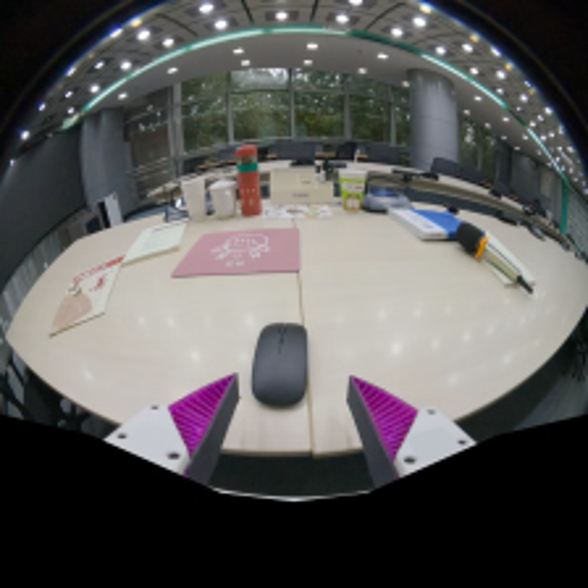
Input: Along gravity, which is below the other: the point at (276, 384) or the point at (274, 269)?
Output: the point at (274, 269)
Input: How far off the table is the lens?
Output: 22.0 cm
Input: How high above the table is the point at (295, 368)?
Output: 2.6 cm
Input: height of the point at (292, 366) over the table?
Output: 2.7 cm
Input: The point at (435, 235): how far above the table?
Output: 1.7 cm
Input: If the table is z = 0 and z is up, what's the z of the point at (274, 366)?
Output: 2.8 cm
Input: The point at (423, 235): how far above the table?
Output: 1.5 cm
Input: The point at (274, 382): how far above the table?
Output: 2.6 cm
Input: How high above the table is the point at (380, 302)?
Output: 0.0 cm
